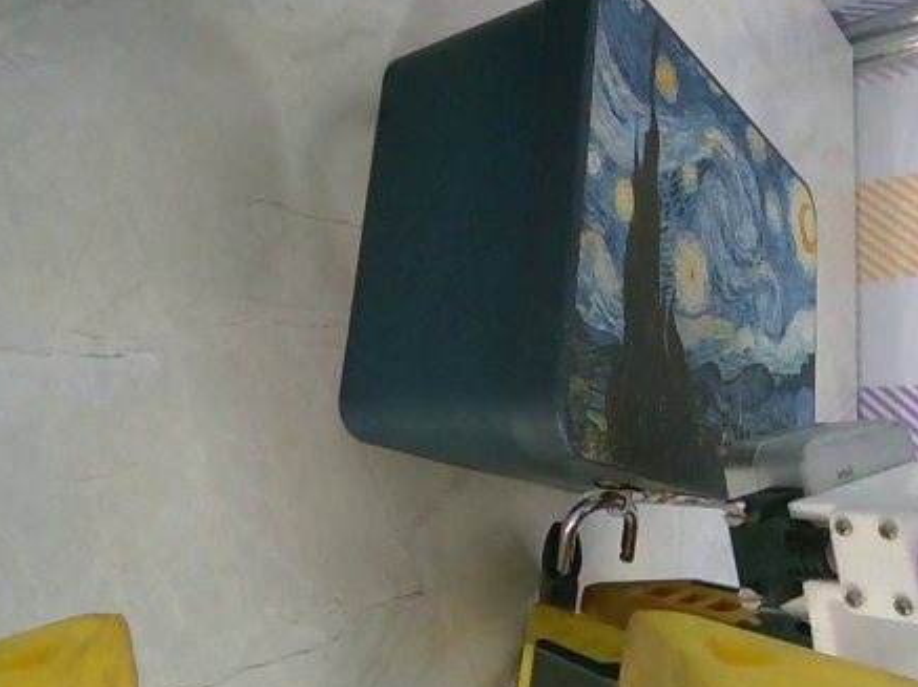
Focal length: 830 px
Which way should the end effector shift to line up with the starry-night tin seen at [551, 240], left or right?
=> Aligning the TCP with the starry-night tin seen at [551, 240] requires a shift to the right.
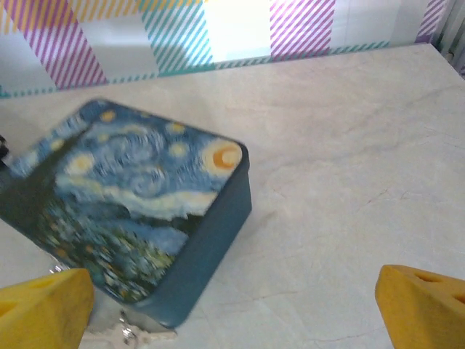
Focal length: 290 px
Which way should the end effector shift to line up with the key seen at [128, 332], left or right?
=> Aligning the TCP with the key seen at [128, 332] requires a shift to the left.
